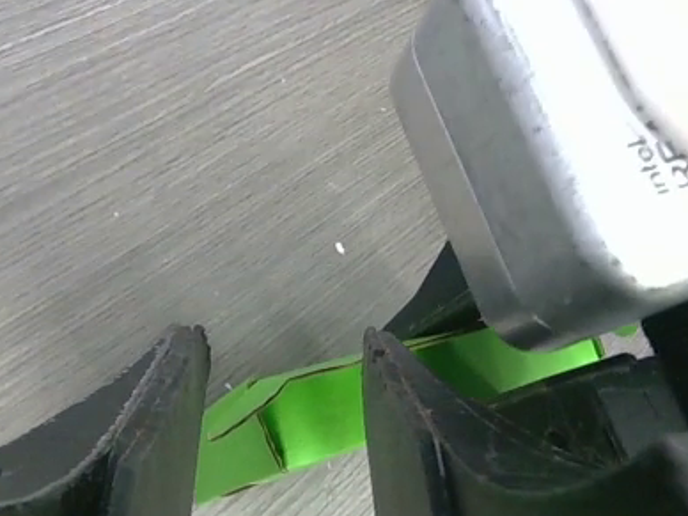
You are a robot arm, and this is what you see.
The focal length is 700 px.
How far back from the surface at 610,311 is the surface at 369,497 along the optical axis?
Options: 3 centimeters | 10 centimeters | 5 centimeters | 21 centimeters

21 centimeters

How far back from the surface at 600,396 is the surface at 238,20 along the optical axis?
Options: 11 centimeters | 6 centimeters | 20 centimeters

20 centimeters

How far back from the surface at 258,470 is the surface at 327,293 along the optical axis?
Options: 1 centimeter | 12 centimeters | 5 centimeters | 2 centimeters

12 centimeters

